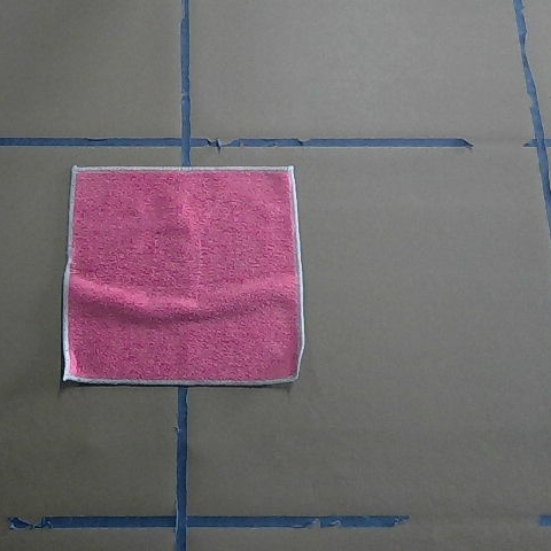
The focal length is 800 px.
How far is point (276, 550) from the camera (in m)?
0.747
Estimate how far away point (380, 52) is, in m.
0.940
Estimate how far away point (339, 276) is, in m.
0.842
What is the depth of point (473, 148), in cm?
89.9
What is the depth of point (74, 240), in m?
0.852
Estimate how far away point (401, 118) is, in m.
0.907
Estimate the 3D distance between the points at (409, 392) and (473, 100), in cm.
35.2
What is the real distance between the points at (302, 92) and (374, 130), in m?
0.094
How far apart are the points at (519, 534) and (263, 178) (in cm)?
43.4
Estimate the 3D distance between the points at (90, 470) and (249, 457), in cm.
15.4
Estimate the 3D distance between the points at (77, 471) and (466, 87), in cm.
60.3
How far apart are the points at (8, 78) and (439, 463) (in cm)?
62.5
